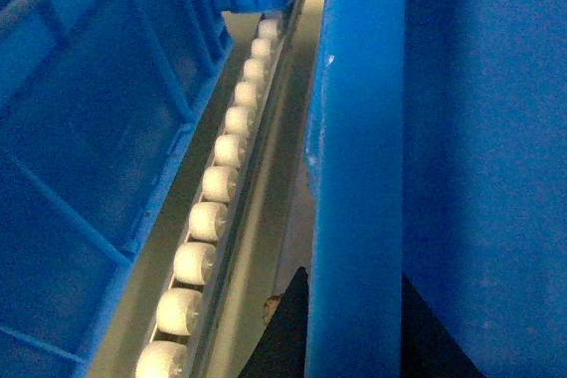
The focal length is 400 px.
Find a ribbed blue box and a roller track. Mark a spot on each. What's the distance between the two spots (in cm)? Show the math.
Ribbed blue box: pixel (67, 192), depth ≈ 22.3 cm
Roller track: pixel (212, 216), depth ≈ 31.2 cm
Difference in the image plane ≈ 6.4 cm
Depth difference = 31.2 - 22.3 = 8.9 cm
Total distance = √(difference in the image plane² + depth difference²) = √(6.4² + 8.9²) = 11.0 cm
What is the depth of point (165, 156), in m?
0.332
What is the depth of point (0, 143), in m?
0.177
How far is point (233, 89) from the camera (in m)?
0.431
